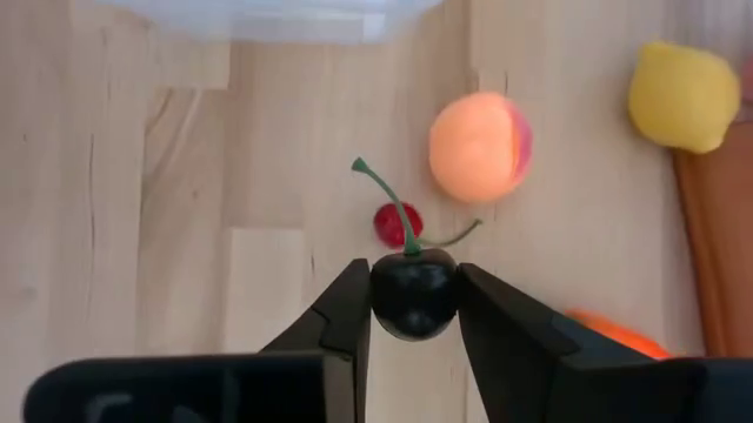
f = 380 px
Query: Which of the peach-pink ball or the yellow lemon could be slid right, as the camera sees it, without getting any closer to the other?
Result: the yellow lemon
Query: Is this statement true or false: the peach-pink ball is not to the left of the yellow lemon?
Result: false
